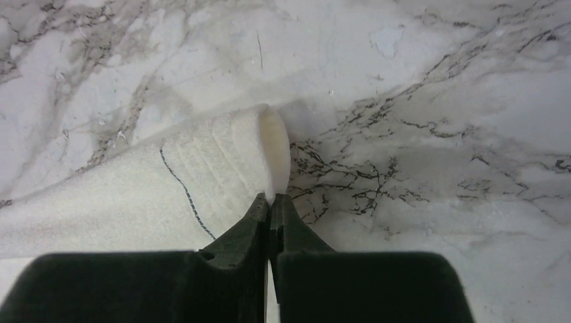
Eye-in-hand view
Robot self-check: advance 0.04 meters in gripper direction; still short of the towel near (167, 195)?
No.
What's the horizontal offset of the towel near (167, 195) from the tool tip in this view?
Left: 7.3 centimeters.
